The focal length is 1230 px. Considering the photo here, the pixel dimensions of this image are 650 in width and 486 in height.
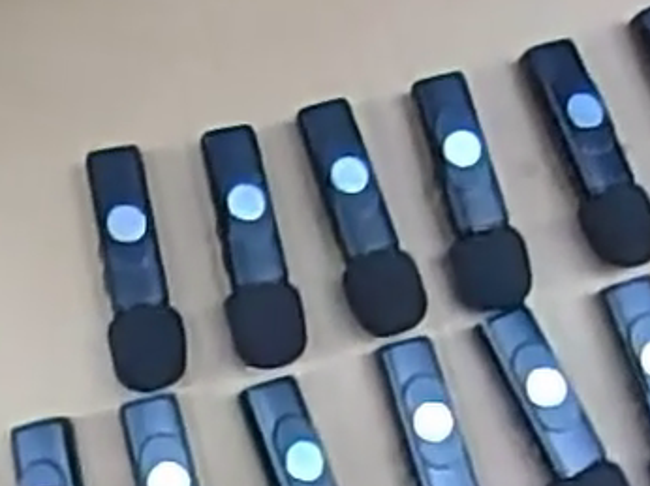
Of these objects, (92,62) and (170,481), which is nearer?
(170,481)

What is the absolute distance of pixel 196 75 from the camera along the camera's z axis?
0.34 m

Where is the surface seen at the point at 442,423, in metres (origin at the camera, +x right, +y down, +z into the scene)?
(0.030, 0.046, 0.314)

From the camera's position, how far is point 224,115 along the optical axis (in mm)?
339

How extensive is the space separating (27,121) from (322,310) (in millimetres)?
97

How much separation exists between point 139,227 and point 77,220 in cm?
2.2

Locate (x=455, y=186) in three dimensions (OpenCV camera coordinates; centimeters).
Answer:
(3.5, -1.5, 33.3)

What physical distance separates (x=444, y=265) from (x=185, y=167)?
7.6 cm

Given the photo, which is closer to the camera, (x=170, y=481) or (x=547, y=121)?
(x=170, y=481)

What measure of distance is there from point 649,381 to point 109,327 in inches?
5.53

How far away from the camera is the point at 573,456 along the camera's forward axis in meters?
0.31

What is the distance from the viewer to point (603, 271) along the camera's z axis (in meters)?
0.34

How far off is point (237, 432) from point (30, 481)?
0.06m

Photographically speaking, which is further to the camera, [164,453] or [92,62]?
[92,62]

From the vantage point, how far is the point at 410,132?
346mm

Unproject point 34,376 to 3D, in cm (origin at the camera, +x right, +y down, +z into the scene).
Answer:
(-7.7, 3.5, 32.5)

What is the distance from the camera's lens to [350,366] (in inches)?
13.12

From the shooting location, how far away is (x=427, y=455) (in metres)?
0.31

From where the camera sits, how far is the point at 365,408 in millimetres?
332

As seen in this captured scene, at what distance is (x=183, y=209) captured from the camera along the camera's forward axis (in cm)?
33.7

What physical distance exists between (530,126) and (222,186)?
90 mm
